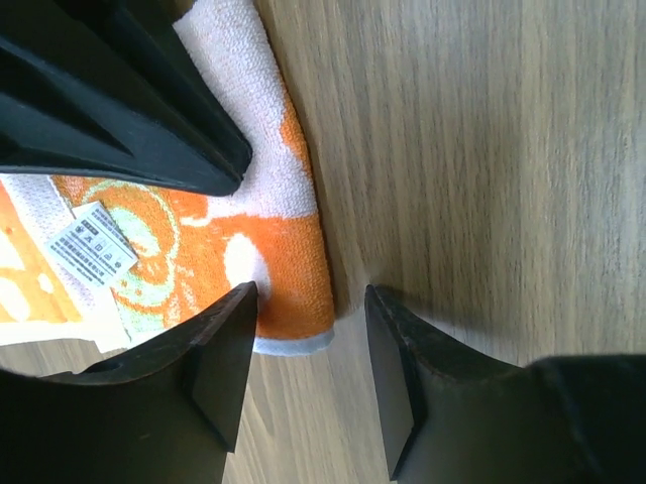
The distance from the camera to the spot at <68, 38> is 3.9 inches.
The z-distance from the camera to the spot at <467, 93> is 4.5 inches.
In the real scene, the spot at <497, 154> and the spot at <179, 320> are separated by 6.0 inches, point to point.
Given the spot at <146, 56> and the spot at <179, 320>, the farther one from the lens is the spot at <179, 320>.
In camera coordinates, the spot at <497, 154> has a depth of 4.5 inches.
